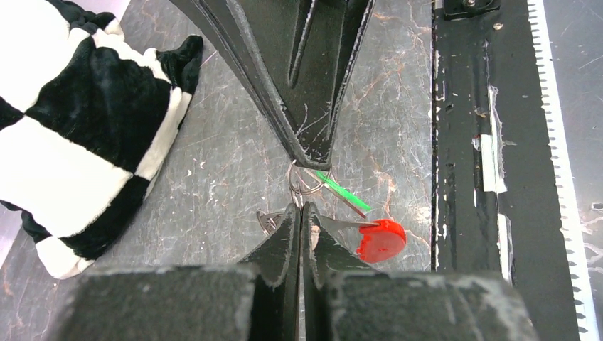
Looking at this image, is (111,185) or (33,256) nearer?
(111,185)

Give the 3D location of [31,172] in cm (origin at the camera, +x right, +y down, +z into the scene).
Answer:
(-34.7, 0.2, 38.4)

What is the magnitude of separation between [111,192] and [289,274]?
43.9 cm

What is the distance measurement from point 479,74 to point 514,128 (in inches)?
3.36

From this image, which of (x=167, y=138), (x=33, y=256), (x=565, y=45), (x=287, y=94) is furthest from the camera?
(x=33, y=256)

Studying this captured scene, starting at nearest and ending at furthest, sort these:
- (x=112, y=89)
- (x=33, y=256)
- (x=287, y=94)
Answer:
(x=287, y=94)
(x=112, y=89)
(x=33, y=256)

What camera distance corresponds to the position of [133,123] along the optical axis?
42.5cm

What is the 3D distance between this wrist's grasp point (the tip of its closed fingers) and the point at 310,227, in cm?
3.8

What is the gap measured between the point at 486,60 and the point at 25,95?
569mm

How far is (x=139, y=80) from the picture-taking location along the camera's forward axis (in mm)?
444

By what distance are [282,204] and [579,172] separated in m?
0.323

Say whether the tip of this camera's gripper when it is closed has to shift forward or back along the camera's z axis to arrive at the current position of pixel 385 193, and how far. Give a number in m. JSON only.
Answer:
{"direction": "forward", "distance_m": 0.215}

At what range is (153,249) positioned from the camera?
44.4cm

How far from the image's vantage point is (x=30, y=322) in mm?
466

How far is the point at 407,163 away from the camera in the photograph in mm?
370

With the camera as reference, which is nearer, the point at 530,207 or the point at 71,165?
the point at 530,207

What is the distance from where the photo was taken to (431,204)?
1.134 ft

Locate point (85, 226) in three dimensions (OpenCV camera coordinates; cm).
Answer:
(-30.6, 7.7, 42.2)

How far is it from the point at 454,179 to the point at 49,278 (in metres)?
0.618

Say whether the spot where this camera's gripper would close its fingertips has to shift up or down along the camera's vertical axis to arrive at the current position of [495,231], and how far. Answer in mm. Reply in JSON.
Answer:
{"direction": "down", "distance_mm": 43}

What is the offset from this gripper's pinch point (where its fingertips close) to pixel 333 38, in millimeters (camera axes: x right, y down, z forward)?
(13, -74, -22)

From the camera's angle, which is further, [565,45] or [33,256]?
[33,256]

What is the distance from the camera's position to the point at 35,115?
37.1 centimetres

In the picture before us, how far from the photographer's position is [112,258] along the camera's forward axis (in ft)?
1.512

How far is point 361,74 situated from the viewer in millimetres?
442

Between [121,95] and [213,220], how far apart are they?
8.36 inches

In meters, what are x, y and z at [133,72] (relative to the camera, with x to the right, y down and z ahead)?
(-0.251, -0.145, 0.443)
